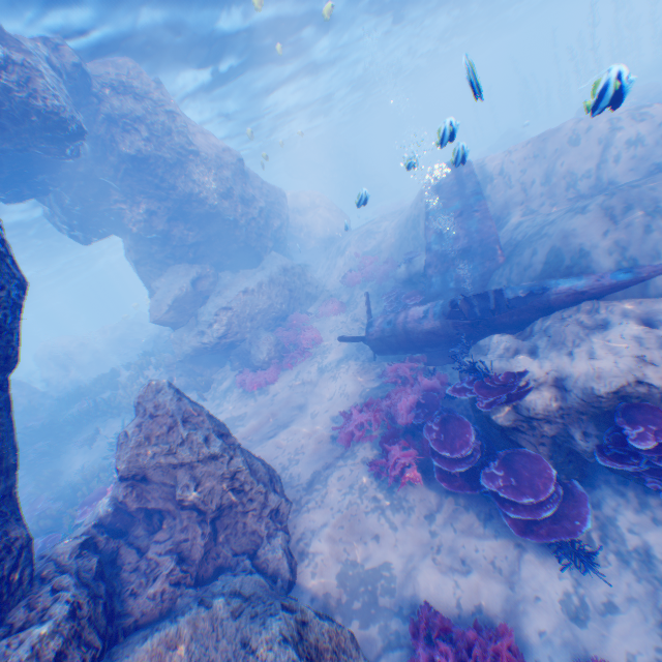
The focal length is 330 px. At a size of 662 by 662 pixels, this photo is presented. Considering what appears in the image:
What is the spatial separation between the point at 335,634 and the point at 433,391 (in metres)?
6.04

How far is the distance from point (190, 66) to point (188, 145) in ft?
16.0

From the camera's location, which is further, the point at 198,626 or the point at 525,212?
the point at 525,212

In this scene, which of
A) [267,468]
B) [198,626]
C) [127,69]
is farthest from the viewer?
[127,69]

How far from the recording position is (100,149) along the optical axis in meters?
12.5

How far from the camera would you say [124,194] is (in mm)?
14000

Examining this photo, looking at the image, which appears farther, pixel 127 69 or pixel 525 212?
pixel 127 69

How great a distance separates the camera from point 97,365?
28.6 meters

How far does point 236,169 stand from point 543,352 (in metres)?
15.6

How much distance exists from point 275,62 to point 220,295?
15.0 m

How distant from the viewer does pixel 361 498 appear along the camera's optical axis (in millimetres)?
7457

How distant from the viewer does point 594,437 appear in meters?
5.57

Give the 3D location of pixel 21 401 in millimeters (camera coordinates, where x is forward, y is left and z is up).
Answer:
(23328, 21834, -4994)

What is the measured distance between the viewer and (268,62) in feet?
62.6

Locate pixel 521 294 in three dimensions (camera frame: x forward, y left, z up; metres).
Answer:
(7.79, -4.49, 0.86)

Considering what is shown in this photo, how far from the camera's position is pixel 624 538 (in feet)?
17.5

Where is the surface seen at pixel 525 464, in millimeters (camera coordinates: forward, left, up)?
(5945, -3502, -2406)

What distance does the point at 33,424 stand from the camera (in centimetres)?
1703

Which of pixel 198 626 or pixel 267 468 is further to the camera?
pixel 267 468

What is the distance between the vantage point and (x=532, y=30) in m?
67.6

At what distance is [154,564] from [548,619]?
20.8ft

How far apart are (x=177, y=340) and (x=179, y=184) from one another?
22.5ft

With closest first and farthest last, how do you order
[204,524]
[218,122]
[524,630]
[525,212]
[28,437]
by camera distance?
1. [524,630]
2. [204,524]
3. [525,212]
4. [28,437]
5. [218,122]
